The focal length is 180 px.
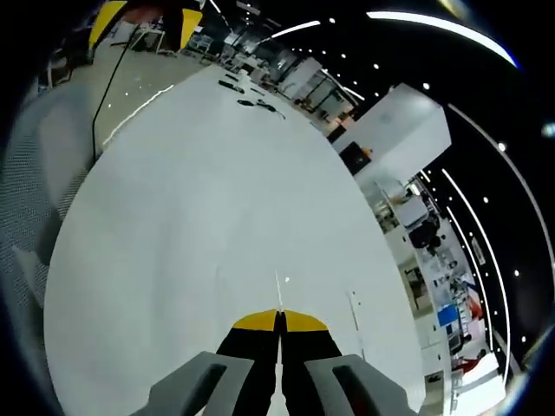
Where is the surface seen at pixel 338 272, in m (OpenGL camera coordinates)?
(0.152, -0.124, -0.437)

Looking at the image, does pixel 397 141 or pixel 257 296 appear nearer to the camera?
pixel 257 296

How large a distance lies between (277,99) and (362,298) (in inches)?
61.49

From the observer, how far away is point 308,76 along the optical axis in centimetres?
450.4

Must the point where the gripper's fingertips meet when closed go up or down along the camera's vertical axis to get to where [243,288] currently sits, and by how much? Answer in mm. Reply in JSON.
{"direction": "down", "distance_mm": 40}

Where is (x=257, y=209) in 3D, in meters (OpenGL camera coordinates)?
(-0.042, 0.030, -0.373)

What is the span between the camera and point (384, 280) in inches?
24.31

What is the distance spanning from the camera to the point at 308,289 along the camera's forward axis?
33.7cm

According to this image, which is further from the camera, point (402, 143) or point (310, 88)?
point (310, 88)

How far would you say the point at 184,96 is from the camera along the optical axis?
0.445 metres

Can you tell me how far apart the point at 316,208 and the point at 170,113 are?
0.500m

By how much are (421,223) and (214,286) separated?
2744 millimetres

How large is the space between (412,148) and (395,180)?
2.342 feet

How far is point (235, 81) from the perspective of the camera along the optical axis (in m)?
0.946

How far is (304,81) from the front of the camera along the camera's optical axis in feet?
15.200

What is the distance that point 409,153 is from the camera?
7.486 feet

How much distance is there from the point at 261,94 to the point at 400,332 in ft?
5.118

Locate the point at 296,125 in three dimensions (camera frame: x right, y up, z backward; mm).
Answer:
(113, 630, -1048)

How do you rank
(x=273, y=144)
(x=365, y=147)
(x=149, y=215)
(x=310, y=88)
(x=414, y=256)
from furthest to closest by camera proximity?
1. (x=310, y=88)
2. (x=365, y=147)
3. (x=414, y=256)
4. (x=273, y=144)
5. (x=149, y=215)

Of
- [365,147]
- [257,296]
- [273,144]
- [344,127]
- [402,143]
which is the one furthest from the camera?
[344,127]

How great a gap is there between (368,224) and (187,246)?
0.826m

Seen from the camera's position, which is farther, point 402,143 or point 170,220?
point 402,143

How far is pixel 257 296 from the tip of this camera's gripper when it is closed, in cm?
15.2

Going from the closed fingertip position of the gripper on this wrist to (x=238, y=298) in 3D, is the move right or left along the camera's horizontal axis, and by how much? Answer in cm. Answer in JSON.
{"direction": "left", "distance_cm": 6.9}

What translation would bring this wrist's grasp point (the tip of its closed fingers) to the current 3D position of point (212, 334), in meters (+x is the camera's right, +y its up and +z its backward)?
(-0.093, -0.083, -0.061)

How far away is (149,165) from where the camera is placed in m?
0.252

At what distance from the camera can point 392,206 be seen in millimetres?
2214
